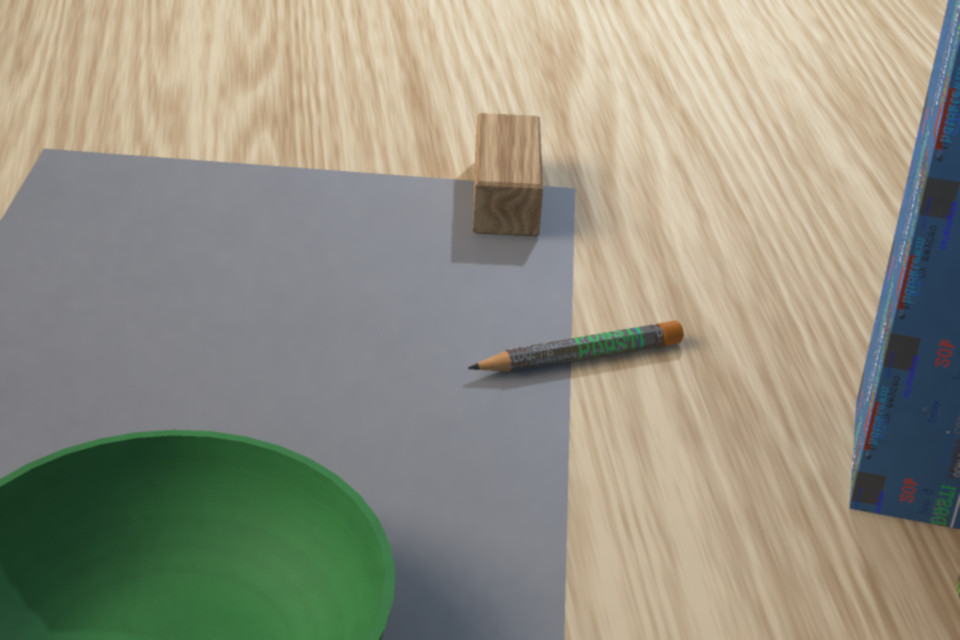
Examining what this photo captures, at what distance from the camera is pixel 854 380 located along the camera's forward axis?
0.633 m

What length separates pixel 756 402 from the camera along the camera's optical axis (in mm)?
618

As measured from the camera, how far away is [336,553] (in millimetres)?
506

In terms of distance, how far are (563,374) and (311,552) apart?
0.152m

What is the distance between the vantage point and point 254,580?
51.5 cm

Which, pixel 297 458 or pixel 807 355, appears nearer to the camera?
pixel 297 458

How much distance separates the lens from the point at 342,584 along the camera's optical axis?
0.499 meters

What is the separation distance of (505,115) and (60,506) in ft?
1.033

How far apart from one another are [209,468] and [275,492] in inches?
0.93

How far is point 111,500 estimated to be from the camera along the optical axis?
521 millimetres

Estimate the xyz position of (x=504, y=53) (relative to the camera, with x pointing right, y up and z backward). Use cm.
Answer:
(1.3, 14.2, -86.5)

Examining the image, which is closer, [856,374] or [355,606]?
[355,606]

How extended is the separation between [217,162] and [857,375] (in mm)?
308

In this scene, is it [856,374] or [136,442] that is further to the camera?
[856,374]

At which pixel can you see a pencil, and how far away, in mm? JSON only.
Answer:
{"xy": [583, 348], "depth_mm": 629}

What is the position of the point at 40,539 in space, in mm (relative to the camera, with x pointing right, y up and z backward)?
(-138, -69, -508)

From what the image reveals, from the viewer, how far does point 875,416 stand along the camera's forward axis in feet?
1.786

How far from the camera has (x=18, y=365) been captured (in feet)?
2.011
